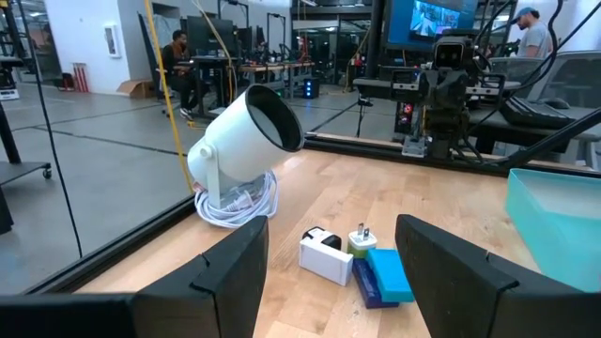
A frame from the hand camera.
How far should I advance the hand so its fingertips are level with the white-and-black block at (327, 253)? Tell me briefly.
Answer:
0.189 m forward.
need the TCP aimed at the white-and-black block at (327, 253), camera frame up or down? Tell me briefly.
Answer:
That's a move down.
